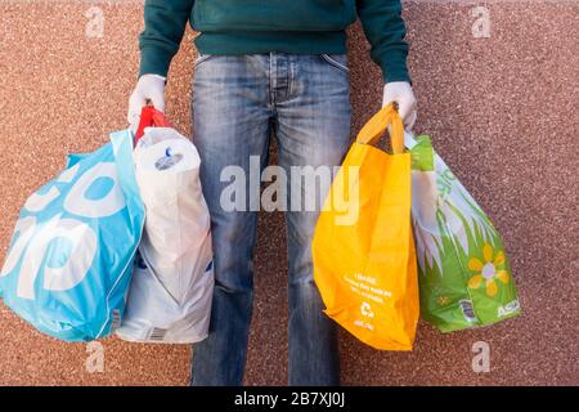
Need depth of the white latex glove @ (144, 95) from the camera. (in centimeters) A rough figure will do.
Along the camera's viewing axis, the white latex glove @ (144, 95) is 229 cm out.
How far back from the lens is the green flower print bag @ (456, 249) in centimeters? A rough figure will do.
The camera is separated from the green flower print bag @ (456, 249) by 229 cm.
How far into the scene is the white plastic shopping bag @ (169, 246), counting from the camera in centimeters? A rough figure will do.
The white plastic shopping bag @ (169, 246) has a depth from the camera of 217 cm.
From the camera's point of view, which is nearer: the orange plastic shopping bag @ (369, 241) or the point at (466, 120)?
Of the orange plastic shopping bag @ (369, 241) and the point at (466, 120), the lower depth value goes to the orange plastic shopping bag @ (369, 241).
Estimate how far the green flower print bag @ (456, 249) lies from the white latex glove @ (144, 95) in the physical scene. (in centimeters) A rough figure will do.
The real-world distance between the white latex glove @ (144, 95) and the green flower print bag @ (456, 249) is approximately 80 cm.
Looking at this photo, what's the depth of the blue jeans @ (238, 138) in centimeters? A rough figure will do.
From the lens, the blue jeans @ (238, 138) is about 228 cm away.
